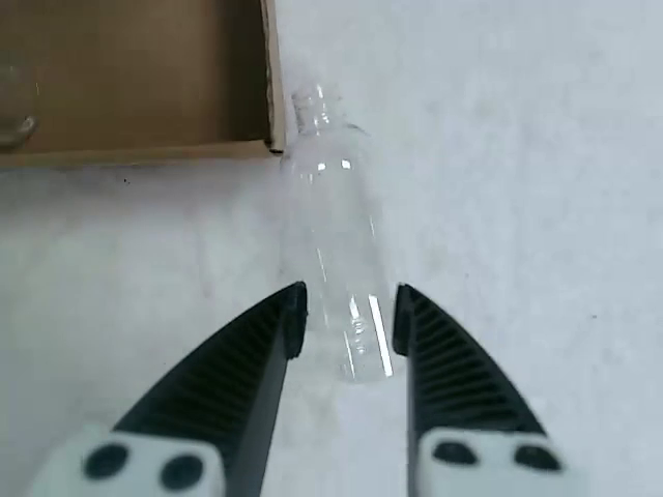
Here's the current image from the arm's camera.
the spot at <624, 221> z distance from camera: 8.9 inches
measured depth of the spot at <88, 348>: 8.9 inches
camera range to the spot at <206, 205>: 8.8 inches
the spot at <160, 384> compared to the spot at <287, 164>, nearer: the spot at <160, 384>
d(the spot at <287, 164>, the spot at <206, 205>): 1.7 inches
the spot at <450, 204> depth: 8.8 inches
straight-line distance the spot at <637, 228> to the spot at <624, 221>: 0.3 inches
